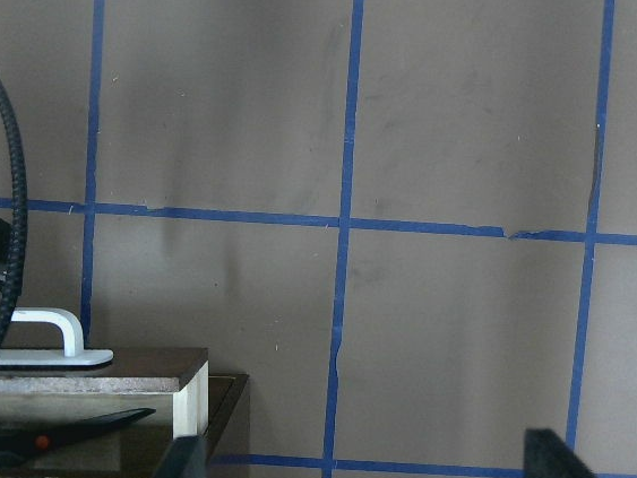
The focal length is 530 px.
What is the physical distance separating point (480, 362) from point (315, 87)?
1.020 feet

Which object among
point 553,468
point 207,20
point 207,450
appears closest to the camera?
point 553,468

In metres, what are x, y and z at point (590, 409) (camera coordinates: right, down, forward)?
(0.269, 0.169, 0.514)

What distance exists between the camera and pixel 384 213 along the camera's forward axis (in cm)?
50.8

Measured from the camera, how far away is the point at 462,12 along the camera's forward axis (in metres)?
0.50

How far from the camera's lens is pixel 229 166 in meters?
0.51

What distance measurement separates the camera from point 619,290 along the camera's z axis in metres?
0.51

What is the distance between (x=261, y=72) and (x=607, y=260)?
37.9cm

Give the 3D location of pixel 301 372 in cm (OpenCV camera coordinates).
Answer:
(-1.7, 13.1, 51.4)

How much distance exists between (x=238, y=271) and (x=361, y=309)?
125 mm

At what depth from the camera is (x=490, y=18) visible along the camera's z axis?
19.75 inches

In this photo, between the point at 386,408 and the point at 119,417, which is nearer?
the point at 119,417

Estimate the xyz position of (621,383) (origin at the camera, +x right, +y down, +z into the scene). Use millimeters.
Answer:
(300, 143, 514)

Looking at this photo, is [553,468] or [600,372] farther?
[600,372]

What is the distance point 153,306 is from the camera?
1.680ft

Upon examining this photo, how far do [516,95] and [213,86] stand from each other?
289 mm

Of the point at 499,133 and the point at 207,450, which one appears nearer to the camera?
the point at 207,450

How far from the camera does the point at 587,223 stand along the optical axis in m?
0.51

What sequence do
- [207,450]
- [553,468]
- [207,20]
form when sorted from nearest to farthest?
1. [553,468]
2. [207,450]
3. [207,20]

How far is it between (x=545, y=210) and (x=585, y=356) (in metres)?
0.15

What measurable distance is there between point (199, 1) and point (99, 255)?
0.855ft

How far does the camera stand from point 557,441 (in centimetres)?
13.2

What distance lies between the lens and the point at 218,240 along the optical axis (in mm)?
509
